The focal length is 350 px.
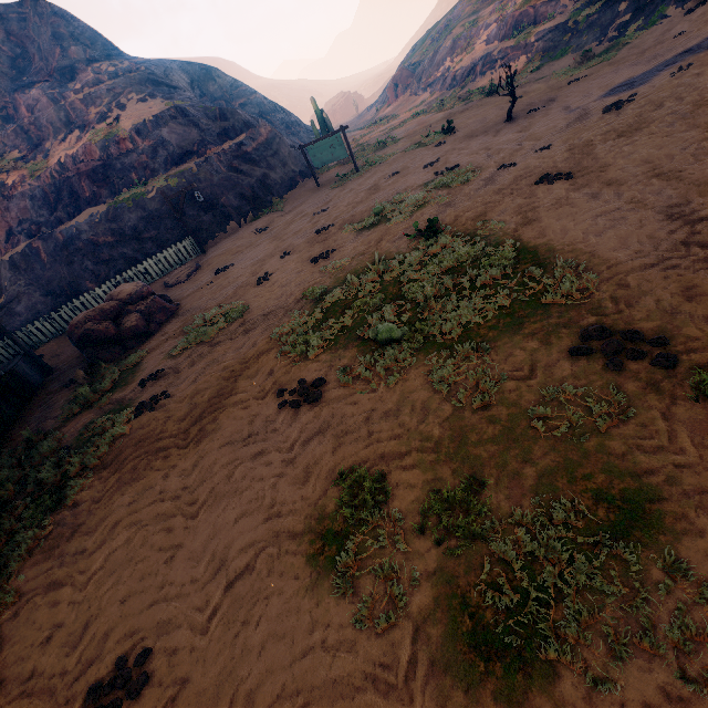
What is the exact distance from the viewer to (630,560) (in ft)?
8.08

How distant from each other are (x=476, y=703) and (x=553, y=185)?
347 inches

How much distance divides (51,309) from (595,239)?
22.1 meters

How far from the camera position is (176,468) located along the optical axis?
525 cm

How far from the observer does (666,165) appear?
6.52m

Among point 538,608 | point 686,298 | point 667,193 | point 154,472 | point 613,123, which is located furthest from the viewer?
point 613,123

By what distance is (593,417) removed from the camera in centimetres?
339

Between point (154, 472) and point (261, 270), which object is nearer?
point (154, 472)

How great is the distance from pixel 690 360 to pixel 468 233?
493 cm

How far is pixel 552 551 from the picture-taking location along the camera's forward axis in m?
2.67

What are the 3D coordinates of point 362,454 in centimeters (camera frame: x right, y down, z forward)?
(10, 118, 416)

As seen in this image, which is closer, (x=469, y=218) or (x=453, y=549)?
(x=453, y=549)

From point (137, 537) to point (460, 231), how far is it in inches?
308

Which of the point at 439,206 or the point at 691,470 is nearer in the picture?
the point at 691,470

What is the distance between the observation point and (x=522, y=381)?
13.3ft

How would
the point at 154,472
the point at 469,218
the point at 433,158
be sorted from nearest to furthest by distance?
the point at 154,472, the point at 469,218, the point at 433,158

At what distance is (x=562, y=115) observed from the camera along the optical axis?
1142 centimetres

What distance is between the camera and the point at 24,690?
11.5ft

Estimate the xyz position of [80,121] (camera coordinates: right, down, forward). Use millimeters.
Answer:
(-19276, -16394, 24922)

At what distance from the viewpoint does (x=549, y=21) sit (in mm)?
22578

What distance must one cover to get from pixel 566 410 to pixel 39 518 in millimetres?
7422

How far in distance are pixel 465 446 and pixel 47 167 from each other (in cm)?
2993

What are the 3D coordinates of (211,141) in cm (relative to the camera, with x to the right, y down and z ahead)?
(-892, -1337, 2222)
